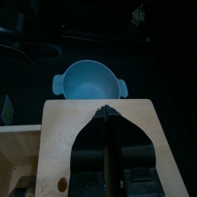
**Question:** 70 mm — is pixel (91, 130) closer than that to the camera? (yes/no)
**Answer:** No

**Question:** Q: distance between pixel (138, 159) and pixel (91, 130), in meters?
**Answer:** 0.037

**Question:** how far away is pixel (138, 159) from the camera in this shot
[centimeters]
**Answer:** 7.1

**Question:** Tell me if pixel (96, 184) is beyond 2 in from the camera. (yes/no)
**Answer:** Yes

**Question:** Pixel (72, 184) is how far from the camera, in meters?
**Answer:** 0.068

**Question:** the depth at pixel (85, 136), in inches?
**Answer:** 3.3

